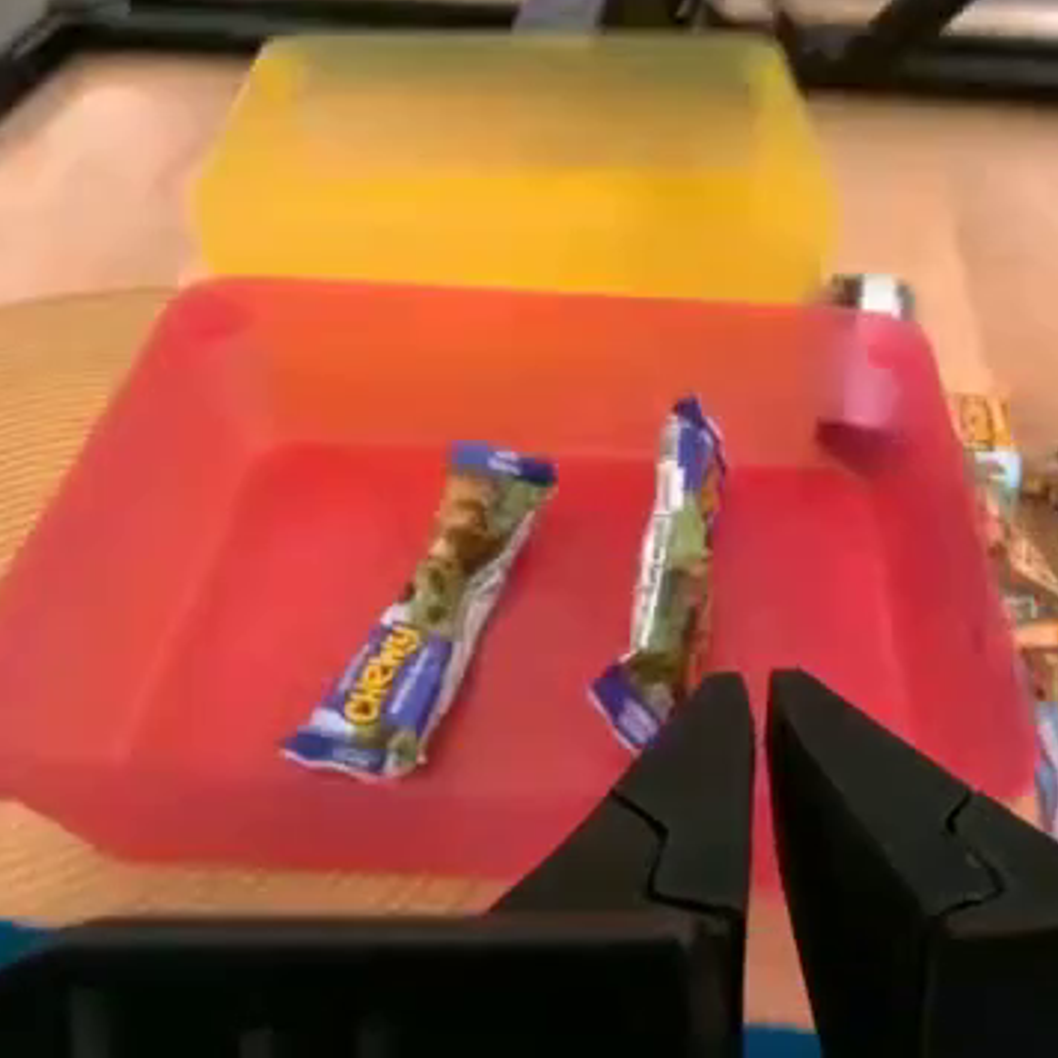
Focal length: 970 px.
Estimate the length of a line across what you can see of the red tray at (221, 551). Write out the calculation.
True size ≈ 25.5 cm
Edges: (13, 562), (996, 604)
Apparent size = √((996 - 13)² + (604 - 562)²) = 984 px
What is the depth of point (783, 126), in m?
0.436
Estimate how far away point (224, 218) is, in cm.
37.6
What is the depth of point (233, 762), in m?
0.284
